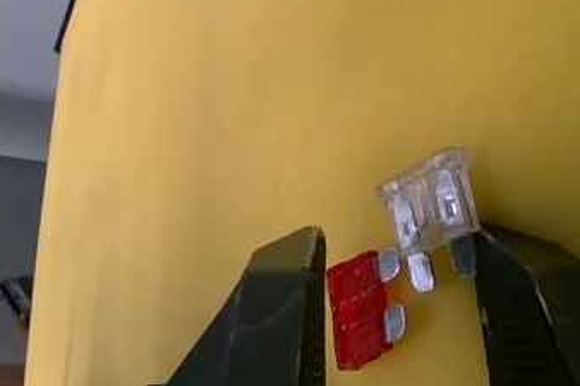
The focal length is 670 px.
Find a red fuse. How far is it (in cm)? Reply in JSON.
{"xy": [354, 311], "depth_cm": 11.2}
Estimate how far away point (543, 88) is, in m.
0.093
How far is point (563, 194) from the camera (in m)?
0.088
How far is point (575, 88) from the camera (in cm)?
8.8
